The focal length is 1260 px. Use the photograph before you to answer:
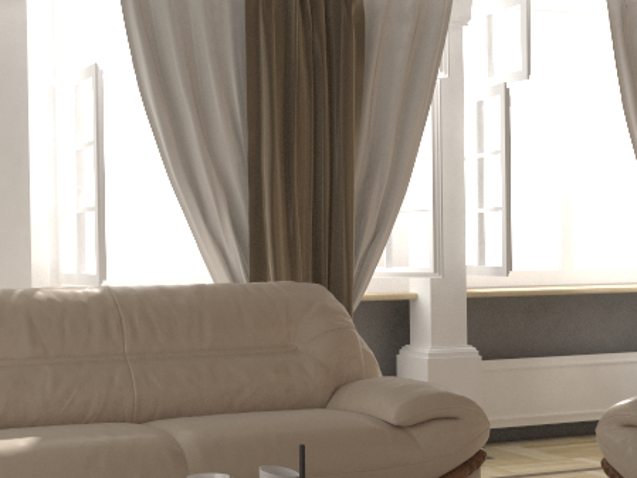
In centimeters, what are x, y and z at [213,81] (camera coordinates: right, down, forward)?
(-43, -64, 517)

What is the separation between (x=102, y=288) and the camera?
437 cm

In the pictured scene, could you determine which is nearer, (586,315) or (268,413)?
(268,413)

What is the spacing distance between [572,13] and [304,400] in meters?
3.48

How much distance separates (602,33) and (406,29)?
1967 mm

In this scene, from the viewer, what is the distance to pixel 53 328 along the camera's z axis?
4.12m

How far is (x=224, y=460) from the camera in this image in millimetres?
3700

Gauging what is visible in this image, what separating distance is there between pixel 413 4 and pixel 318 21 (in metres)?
0.50

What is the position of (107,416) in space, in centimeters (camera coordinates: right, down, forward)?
(-69, 58, 409)

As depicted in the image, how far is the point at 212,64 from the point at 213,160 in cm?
40

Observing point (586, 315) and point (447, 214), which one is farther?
point (586, 315)

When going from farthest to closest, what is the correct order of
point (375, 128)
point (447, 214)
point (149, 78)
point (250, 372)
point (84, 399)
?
point (447, 214), point (375, 128), point (149, 78), point (250, 372), point (84, 399)

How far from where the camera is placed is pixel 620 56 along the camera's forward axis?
19.9 ft

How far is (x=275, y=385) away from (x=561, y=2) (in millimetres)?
3274

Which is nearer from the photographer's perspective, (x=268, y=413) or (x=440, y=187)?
(x=268, y=413)

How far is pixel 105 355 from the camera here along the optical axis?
13.7ft

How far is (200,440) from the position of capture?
3721 mm

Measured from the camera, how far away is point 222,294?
449 centimetres

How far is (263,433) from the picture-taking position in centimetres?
381

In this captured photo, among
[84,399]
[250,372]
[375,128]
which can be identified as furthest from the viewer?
[375,128]

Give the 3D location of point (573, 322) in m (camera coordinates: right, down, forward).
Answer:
(1.37, 0.45, 6.83)

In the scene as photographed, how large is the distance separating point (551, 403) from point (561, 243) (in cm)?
90

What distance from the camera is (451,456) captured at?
402 cm
